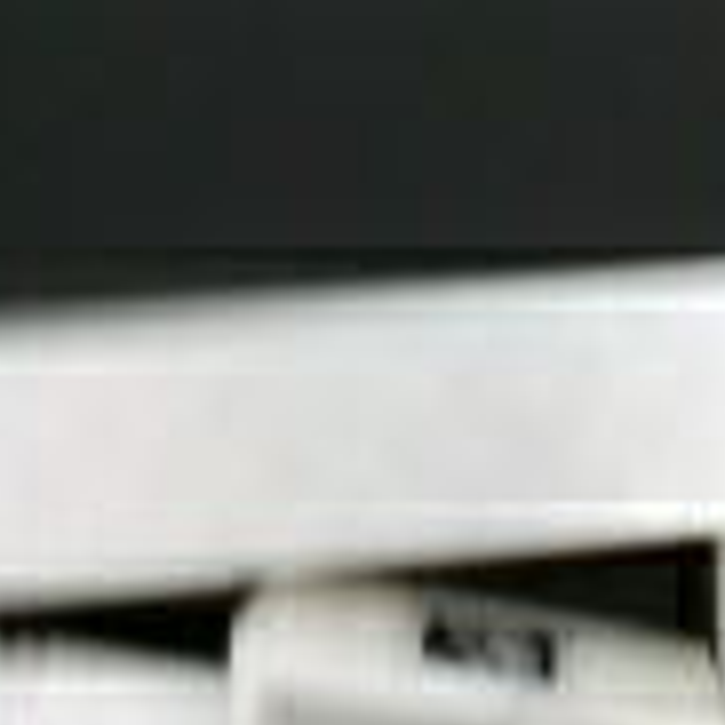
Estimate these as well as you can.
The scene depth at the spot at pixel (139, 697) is 0.20 m.
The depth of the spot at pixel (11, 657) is 0.20 m.
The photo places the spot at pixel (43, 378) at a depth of 0.19 m.
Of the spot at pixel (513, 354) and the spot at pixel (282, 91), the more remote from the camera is the spot at pixel (282, 91).
